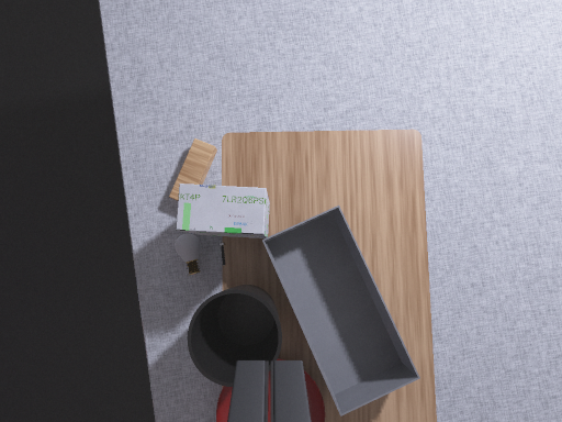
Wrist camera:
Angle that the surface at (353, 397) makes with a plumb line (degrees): 0
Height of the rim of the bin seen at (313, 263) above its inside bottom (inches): 2.3
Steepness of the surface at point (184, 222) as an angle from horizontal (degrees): 0
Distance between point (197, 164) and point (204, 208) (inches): 5.2
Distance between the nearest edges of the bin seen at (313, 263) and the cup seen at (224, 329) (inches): 0.7
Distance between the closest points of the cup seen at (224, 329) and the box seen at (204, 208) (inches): 2.2
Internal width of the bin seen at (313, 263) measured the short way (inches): 3.8
